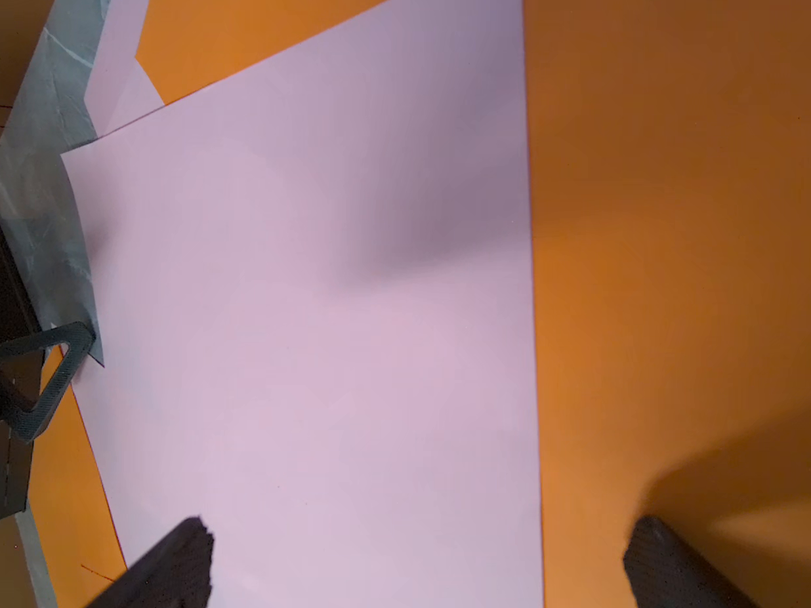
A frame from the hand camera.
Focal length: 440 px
Q: How much space is there between your fingertips and the orange sheet at (794, 79)? No need to be exact.
A: 11 cm.
Q: how far from the pink paper at (121, 95) are the gripper tips right now
No need to be exact.
A: 25 cm.
